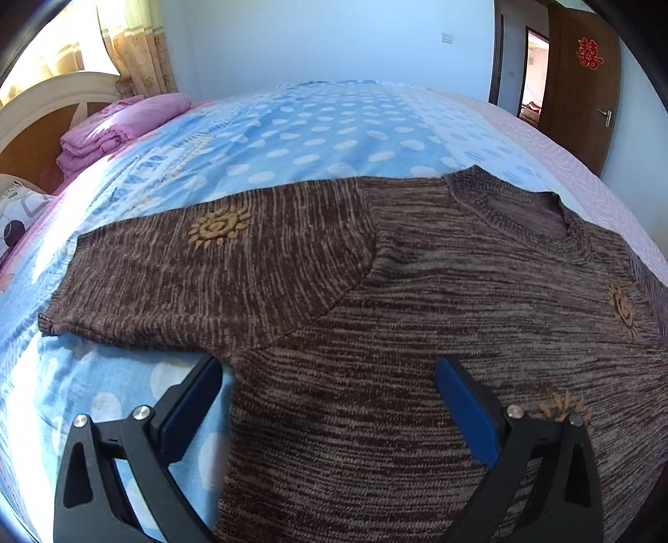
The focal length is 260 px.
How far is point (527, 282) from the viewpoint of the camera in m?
0.135

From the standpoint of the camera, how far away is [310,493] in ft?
0.248

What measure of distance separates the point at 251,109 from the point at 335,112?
0.242m

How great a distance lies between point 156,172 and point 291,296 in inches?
13.65

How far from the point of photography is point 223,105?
66.0 cm

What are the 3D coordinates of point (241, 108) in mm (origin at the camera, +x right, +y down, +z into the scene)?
(-227, -473, 540)

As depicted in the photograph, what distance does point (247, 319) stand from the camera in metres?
0.133

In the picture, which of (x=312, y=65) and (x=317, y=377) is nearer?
(x=317, y=377)

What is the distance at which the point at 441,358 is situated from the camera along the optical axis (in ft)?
0.329

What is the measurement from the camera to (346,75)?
1480 millimetres

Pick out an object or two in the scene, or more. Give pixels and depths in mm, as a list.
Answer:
- brown knitted sweater (418, 318): 125 mm
- polka-dot bedspread (317, 134): 334 mm

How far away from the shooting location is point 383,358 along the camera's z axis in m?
0.112

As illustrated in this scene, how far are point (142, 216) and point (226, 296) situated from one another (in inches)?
7.29

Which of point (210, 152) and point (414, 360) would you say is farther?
point (210, 152)

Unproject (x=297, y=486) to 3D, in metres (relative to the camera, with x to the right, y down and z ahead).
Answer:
(-0.012, 0.080, 0.078)

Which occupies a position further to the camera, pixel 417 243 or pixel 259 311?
pixel 417 243

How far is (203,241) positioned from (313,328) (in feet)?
0.396

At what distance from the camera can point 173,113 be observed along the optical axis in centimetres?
77.8
